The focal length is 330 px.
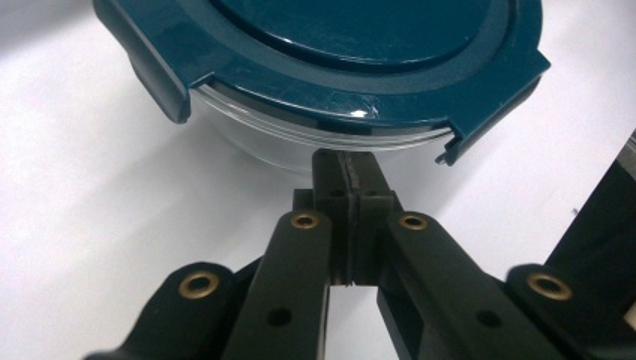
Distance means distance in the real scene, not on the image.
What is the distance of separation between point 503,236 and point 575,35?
17.2cm

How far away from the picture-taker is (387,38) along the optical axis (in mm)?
91

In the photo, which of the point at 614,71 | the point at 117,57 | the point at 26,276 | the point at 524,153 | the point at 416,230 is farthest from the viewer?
the point at 614,71

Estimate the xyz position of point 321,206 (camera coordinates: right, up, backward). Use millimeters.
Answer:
(1, -7, -82)

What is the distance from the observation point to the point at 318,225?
0.075 m

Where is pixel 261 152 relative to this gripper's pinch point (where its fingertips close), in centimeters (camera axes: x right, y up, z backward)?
(-3.0, 0.8, -3.9)

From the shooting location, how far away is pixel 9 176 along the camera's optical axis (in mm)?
134

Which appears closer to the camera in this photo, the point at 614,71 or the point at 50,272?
the point at 50,272

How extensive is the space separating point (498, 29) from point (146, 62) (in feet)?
0.354

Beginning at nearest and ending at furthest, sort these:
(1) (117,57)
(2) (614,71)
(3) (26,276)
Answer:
(3) (26,276), (1) (117,57), (2) (614,71)

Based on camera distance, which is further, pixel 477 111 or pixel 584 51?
pixel 584 51

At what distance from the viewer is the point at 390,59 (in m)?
0.088

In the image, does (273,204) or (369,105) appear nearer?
(369,105)

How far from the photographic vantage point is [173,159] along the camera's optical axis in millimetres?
148

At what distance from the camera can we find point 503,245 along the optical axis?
0.541ft

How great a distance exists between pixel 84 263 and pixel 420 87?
0.458 feet

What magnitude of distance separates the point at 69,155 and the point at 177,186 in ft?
0.158

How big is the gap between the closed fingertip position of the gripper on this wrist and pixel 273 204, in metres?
0.052

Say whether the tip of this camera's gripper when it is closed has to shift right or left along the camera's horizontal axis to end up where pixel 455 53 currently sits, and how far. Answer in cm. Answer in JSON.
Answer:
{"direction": "right", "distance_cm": 3.6}

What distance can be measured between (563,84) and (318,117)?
0.701 feet

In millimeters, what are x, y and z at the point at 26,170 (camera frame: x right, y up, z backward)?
(-123, 4, -136)

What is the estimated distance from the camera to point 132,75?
0.520 ft

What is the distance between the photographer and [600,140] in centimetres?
20.2

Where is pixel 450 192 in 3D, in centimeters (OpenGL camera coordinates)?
(6.9, -0.6, -17.0)

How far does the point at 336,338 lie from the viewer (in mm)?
135

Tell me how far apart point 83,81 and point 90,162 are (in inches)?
1.67

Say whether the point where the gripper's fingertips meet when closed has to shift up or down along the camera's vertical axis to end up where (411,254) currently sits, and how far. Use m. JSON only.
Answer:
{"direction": "down", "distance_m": 0.020}
